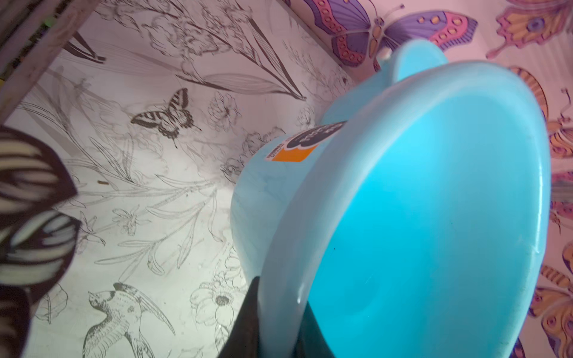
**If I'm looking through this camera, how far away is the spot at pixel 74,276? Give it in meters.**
0.245

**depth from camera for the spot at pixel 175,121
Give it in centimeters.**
30.8

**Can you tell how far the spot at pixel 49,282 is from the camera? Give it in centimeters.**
23.5

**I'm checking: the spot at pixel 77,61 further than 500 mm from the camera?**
No

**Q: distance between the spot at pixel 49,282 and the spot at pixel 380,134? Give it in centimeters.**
36.9

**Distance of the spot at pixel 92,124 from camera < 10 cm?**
No

